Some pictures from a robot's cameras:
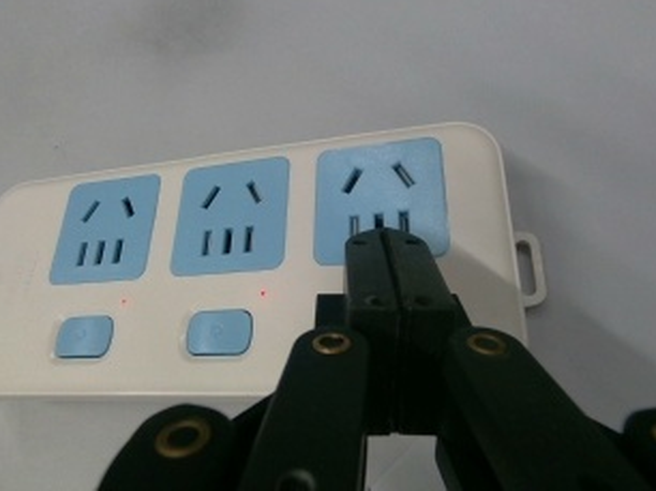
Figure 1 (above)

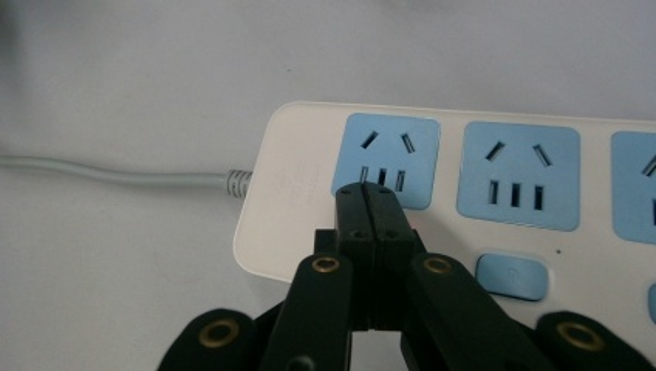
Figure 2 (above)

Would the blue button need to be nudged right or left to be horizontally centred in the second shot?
Left
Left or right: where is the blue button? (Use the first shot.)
Left
